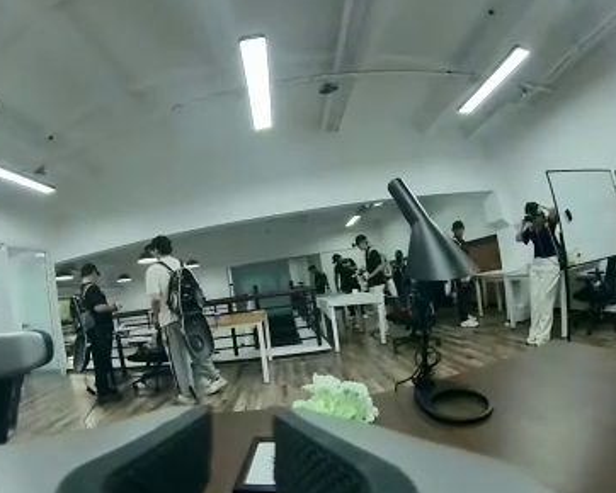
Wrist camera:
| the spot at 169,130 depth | 337.5cm |
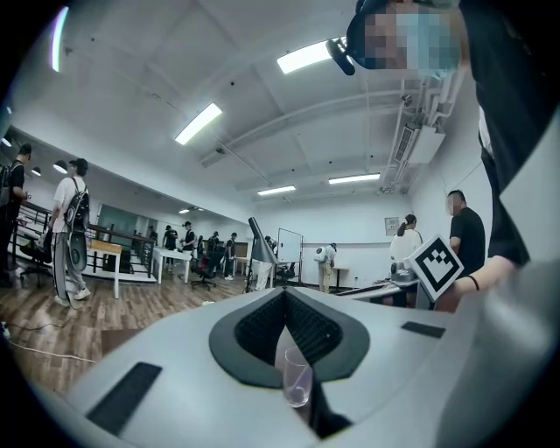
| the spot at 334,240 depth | 396.4cm |
